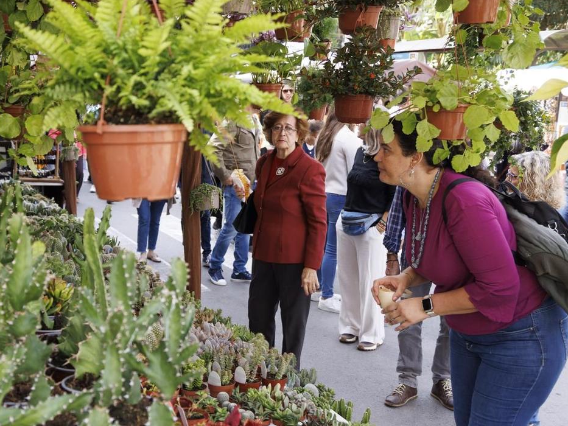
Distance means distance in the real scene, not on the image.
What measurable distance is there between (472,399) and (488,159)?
7.94ft

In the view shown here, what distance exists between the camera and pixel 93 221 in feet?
6.05

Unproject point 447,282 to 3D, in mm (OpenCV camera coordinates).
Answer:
(601, 262, 2902)

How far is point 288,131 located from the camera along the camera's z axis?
4304 millimetres

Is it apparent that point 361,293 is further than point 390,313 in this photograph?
Yes

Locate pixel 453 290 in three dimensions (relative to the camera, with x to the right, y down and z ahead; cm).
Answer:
(61, 28, 282)

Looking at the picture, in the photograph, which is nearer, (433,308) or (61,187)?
(433,308)

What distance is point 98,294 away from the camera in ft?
4.98

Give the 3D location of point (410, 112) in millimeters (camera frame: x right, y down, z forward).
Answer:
(491, -399, 3088)

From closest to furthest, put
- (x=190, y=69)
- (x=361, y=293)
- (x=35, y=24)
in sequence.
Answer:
(x=190, y=69) → (x=35, y=24) → (x=361, y=293)

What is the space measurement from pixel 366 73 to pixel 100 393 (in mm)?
2623

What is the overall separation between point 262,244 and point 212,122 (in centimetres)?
303

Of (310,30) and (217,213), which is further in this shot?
(217,213)

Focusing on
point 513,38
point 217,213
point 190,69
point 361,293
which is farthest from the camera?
point 217,213

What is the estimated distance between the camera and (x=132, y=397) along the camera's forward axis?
1.40 meters

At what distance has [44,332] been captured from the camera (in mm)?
2113

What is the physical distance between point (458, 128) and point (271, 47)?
0.82 m

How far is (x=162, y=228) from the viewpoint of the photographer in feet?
33.5

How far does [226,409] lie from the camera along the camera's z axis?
246 cm

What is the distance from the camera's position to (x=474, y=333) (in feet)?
9.47

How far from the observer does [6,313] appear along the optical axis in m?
1.44

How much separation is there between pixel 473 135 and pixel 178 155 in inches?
75.4

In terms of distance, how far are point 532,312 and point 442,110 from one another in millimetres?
855
